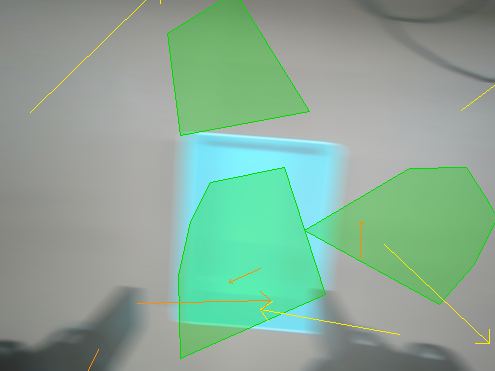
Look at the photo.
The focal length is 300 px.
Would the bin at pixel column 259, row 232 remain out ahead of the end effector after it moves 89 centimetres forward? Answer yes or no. No
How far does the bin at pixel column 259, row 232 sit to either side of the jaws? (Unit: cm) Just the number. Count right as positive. 3.4
